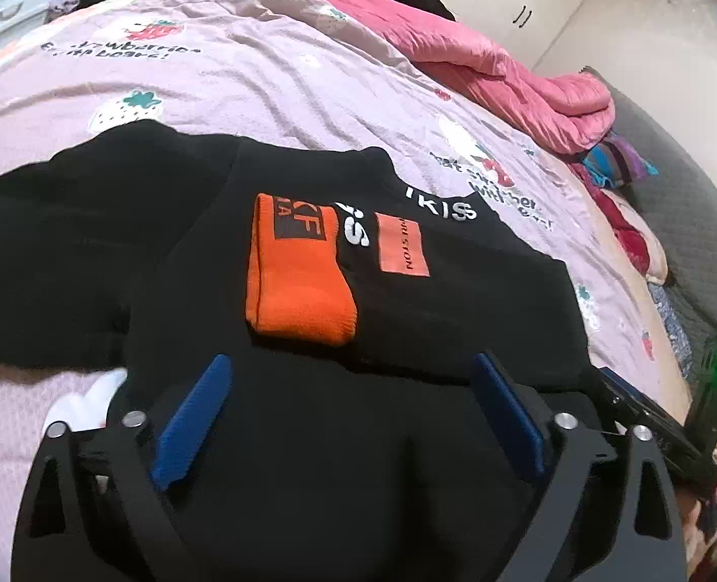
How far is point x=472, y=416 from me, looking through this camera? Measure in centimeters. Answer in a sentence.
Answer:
It's about 16.7cm away.
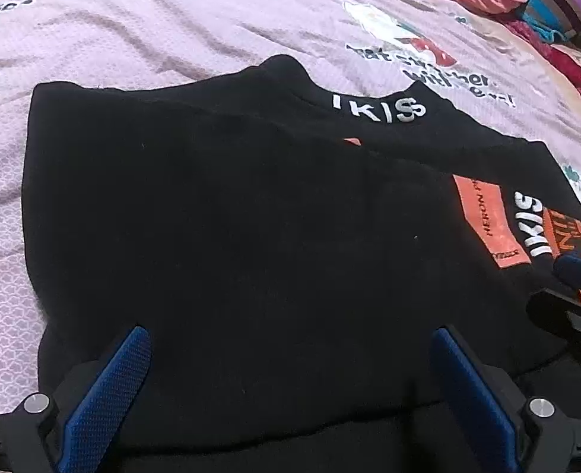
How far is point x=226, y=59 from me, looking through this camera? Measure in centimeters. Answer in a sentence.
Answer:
It's about 24.4cm away.
